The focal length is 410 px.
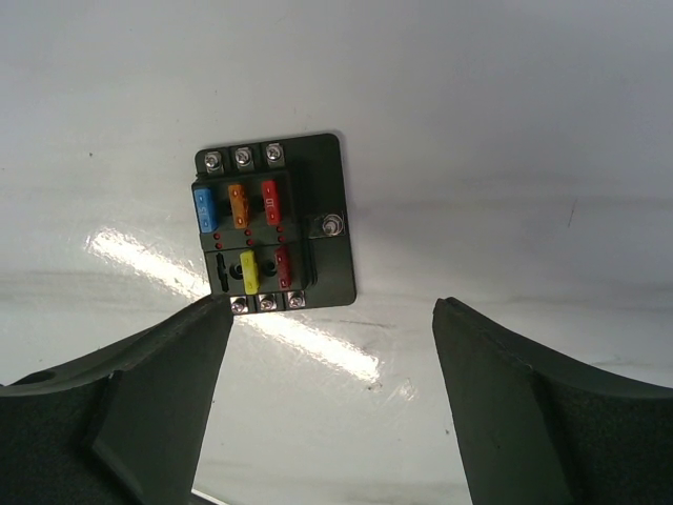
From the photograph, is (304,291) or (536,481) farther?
(304,291)

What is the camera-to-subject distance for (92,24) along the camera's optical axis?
191mm

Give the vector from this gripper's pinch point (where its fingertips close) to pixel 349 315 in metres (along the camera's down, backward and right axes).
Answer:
(0.013, -0.067, 0.011)

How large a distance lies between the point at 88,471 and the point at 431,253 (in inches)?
6.59

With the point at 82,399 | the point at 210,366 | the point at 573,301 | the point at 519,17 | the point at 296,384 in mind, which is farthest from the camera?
the point at 296,384

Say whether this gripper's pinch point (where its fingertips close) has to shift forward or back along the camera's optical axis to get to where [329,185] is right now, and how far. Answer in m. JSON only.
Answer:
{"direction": "forward", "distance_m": 0.047}

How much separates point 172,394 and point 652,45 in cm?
22.8

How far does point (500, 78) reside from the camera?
184 mm

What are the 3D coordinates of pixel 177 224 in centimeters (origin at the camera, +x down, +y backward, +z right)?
(-1.6, -21.1, -8.3)

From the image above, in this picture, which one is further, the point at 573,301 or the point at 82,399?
the point at 573,301

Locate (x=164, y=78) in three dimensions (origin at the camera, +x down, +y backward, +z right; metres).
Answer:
(-0.084, -0.195, -0.083)

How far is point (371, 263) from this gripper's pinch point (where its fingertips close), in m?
0.065

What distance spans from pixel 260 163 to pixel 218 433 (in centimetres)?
15.8

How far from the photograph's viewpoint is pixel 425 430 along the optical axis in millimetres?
229

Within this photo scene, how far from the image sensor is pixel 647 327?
0.207m

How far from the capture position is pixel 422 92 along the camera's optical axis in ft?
0.615

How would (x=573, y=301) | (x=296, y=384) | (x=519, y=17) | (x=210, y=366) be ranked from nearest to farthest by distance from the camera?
(x=210, y=366) → (x=519, y=17) → (x=573, y=301) → (x=296, y=384)

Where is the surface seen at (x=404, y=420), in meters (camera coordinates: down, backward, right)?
(0.092, -0.229, 0.036)

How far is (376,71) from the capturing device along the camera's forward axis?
0.613ft

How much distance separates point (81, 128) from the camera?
0.203 m

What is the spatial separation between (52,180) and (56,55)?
60 mm

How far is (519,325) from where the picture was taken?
211mm

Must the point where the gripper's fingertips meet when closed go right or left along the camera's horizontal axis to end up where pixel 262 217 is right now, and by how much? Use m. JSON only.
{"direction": "left", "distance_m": 0.028}

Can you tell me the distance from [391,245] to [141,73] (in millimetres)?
146

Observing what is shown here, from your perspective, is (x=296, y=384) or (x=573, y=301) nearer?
(x=573, y=301)

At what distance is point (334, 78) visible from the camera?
189 millimetres

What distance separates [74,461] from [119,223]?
175 millimetres
